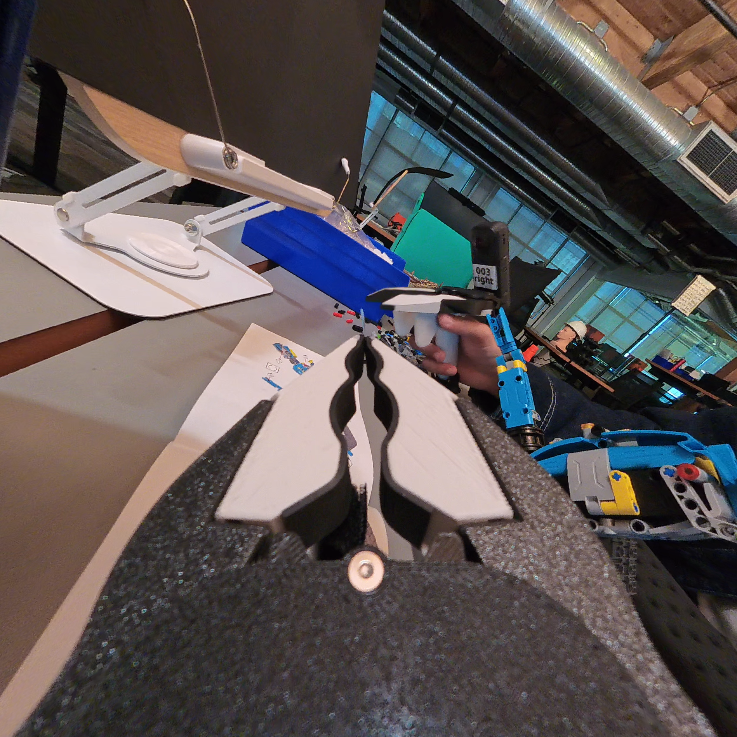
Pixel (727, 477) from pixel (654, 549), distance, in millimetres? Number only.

289

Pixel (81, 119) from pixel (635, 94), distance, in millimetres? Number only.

4776

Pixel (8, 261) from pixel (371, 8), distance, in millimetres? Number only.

471

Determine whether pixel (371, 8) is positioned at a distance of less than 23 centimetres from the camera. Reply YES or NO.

NO

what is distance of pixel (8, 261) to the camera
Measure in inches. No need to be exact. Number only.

9

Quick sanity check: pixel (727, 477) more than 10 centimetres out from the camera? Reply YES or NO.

YES

